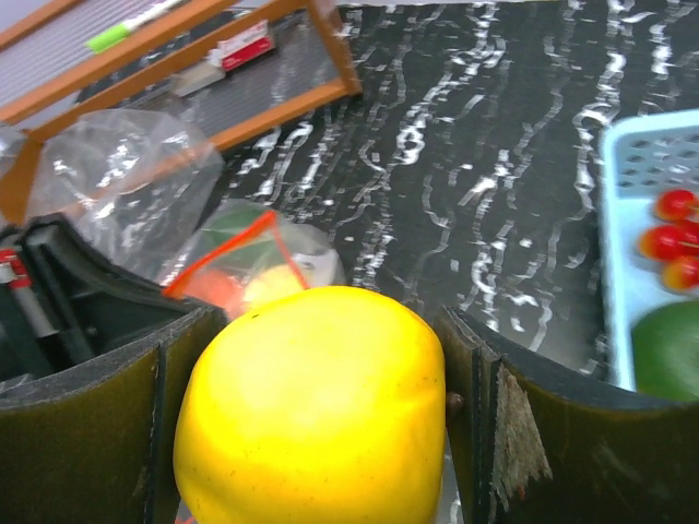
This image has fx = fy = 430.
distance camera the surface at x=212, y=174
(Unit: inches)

18.4 inches.

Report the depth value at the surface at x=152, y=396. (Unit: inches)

3.6 inches.

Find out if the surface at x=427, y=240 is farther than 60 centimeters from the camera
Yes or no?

No.

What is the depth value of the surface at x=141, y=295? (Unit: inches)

9.9 inches.

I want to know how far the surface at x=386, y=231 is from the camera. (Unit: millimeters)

396 millimeters.

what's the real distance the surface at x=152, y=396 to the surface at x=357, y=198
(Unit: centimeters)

34.5 centimeters.

